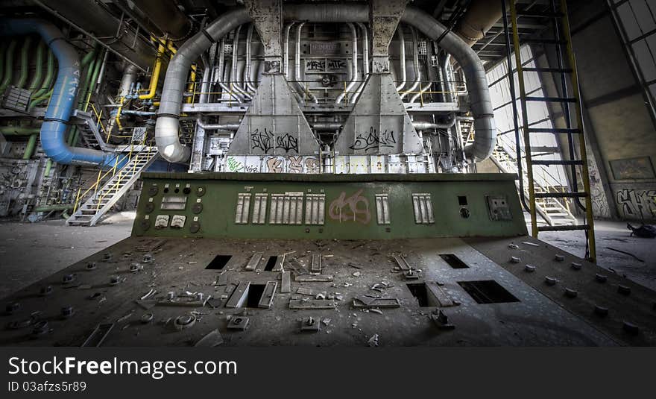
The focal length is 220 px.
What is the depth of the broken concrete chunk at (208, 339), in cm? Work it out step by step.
Edges: (195, 346), (220, 332)
True size ≈ 13.9 cm
Size in pixels = sqrt((220 - 195)^2 + (346 - 332)^2) = 29 px
Distance = focal length * true size / size in pixels = 220 * 13.9 / 29 = 105.4 cm
